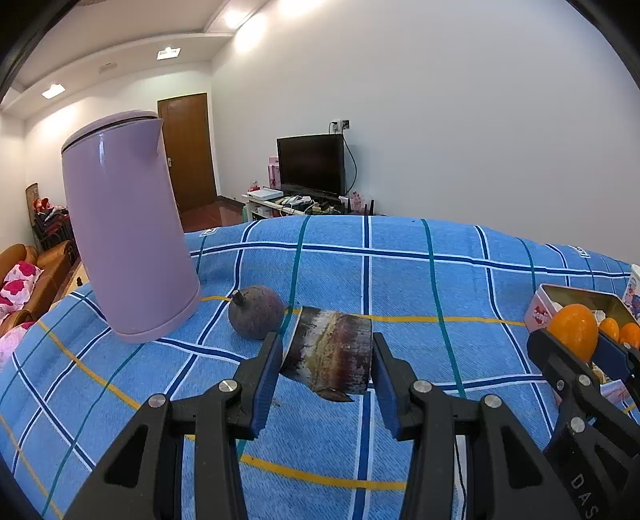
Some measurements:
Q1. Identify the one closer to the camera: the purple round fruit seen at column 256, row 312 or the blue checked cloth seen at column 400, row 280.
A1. It's the purple round fruit.

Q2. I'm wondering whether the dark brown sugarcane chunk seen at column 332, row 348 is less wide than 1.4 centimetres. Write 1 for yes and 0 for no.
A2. 0

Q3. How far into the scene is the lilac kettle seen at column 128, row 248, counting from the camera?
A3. The depth is 17.3 centimetres.

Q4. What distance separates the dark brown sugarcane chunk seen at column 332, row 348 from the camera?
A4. 9.5 centimetres from the camera.

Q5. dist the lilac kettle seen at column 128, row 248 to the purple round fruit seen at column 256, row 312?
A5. They're about 13.7 centimetres apart.

